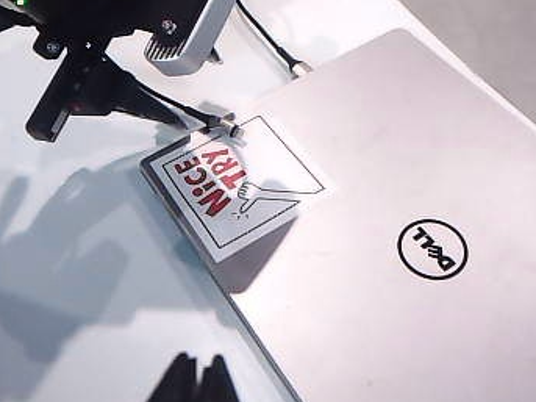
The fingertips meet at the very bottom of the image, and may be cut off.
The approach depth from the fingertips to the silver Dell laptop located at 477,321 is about 20.9 cm.
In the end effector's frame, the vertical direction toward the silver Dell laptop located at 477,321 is down.
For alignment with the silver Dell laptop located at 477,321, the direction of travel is right.
